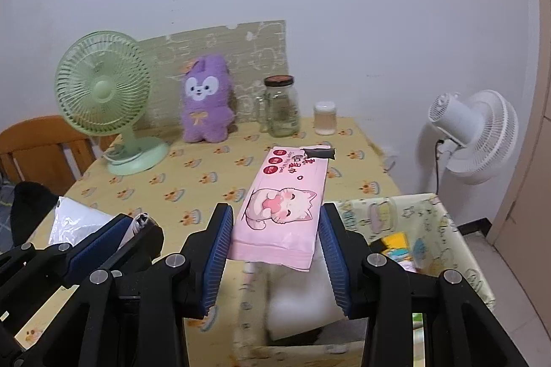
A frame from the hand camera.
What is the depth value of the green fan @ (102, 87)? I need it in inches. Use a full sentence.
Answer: The camera is separated from the green fan @ (102, 87) by 15.9 inches.
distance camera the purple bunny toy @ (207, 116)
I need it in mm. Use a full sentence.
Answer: The purple bunny toy @ (207, 116) appears at a camera distance of 618 millimetres.
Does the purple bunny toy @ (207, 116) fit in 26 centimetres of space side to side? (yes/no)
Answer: yes
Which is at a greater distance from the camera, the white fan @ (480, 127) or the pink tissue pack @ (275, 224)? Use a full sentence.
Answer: Given the white fan @ (480, 127) and the pink tissue pack @ (275, 224), the farther one from the lens is the white fan.
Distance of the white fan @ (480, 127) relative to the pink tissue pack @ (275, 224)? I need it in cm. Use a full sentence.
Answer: The Euclidean distance from the pink tissue pack @ (275, 224) to the white fan @ (480, 127) measures 71.7 centimetres.
